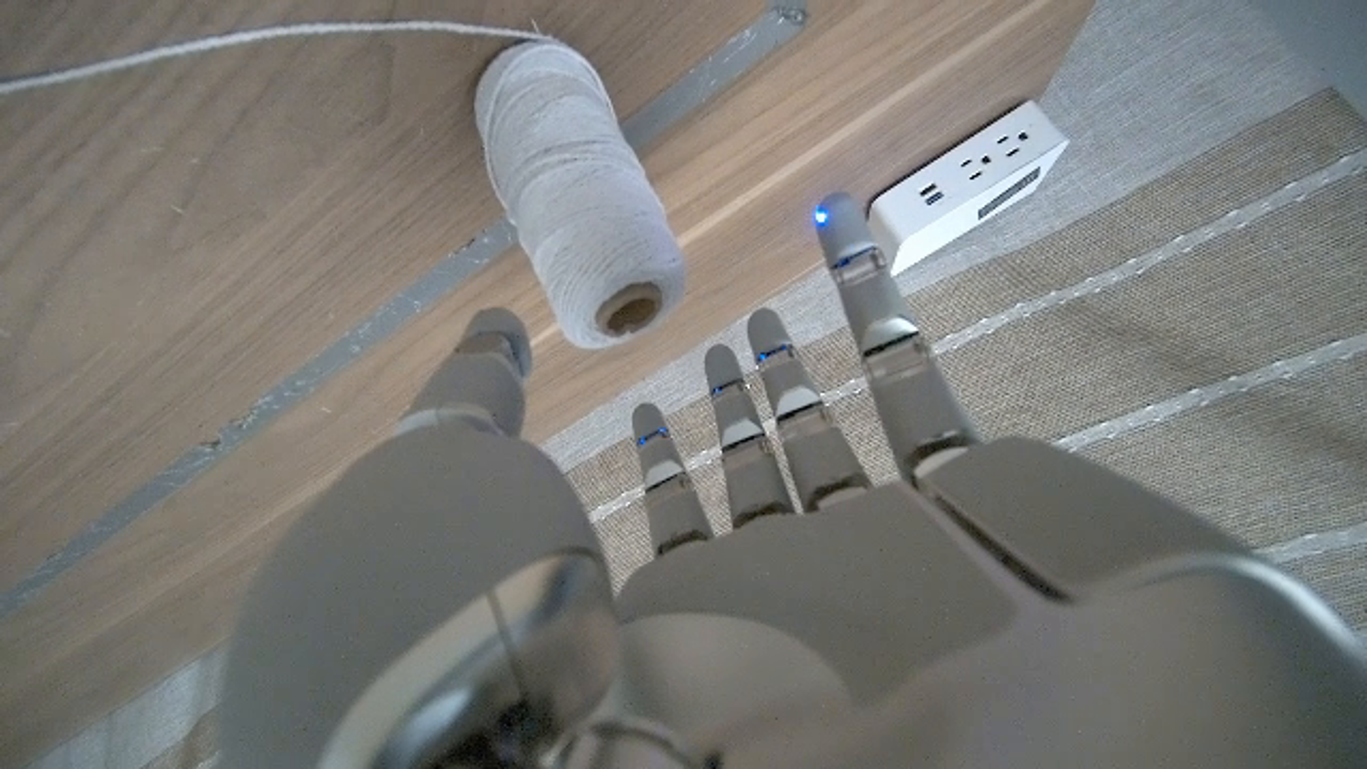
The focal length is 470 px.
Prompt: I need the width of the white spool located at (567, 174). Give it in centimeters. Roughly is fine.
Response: 5 centimeters

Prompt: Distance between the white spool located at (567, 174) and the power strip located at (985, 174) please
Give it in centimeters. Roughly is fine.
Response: Just about 36 centimeters.

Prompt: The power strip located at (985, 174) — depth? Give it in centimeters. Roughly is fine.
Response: 37 centimeters, roughly.

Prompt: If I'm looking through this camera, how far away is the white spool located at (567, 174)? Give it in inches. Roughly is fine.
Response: I'd say 6 inches.

